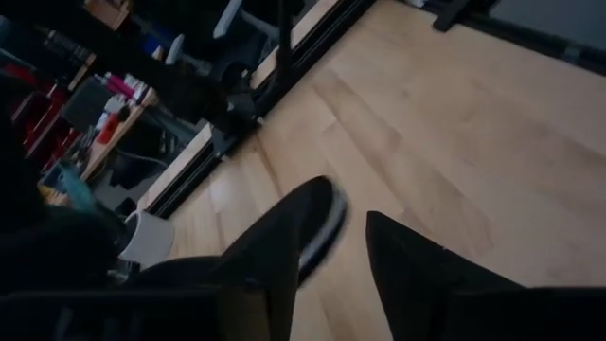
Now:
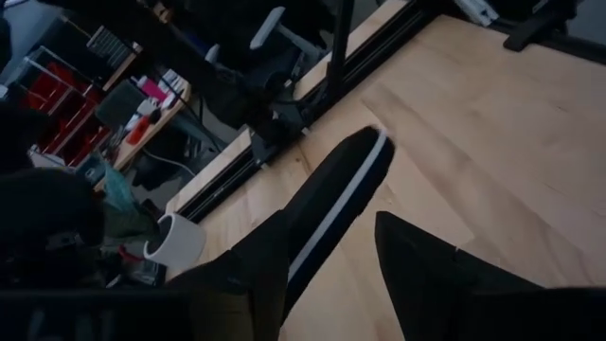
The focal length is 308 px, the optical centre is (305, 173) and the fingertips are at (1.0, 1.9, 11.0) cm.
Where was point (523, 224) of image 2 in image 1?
[442, 197]
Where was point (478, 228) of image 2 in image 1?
[406, 202]
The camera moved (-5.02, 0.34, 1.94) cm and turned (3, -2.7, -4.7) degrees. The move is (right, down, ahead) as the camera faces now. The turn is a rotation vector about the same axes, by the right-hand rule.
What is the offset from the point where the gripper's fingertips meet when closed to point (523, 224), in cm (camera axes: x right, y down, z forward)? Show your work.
In image 1: (442, 197)
Lens distortion: small
Corrected for the turn = (442, 197) rotated by (-3, 2.7, 4.7) degrees = (458, 226)
Disparity in x = 458 - 523 = -65 px
Pixels from centre = 458 - 305 = 153 px
Depth = (focal length * move right - pixels from centre * move ahead) / disparity = (308 * (-5.02) - 153 * 1.94) / (-65) = (-1546.16 - 296.82) / (-65) = -1842.98 / (-65) = 28.4 cm
Right of the camera: about 20.4 cm
Down from the camera: about 4.8 cm
From the fingertips = (right, down, depth) - fingertips = (20.4, 4.8, 28.4) - (1.0, 1.9, 11.0) = (19.4, 2.9, 17.4) cm
Would closing now pinch that exact spot? no
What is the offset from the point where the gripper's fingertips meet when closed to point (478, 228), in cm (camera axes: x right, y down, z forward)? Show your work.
In image 1: (406, 202)
Lens distortion: small
Corrected for the turn = (406, 202) rotated by (-3, 2.7, 4.7) degrees = (420, 228)
Disparity in x = 420 - 478 = -58 px
Pixels from centre = 420 - 305 = 115 px
Depth = (focal length * move right - pixels from centre * move ahead) / disparity = (308 * (-5.02) - 115 * 1.94) / (-58) = (-1546.16 - 223.1) / (-58) = -1769.26 / (-58) = 30.5 cm
Right of the camera: about 17.4 cm
Down from the camera: about 5.5 cm
From the fingertips = (right, down, depth) - fingertips = (17.4, 5.5, 30.5) - (1.0, 1.9, 11.0) = (16.4, 3.6, 19.5) cm
Would closing now pinch that exact spot? no
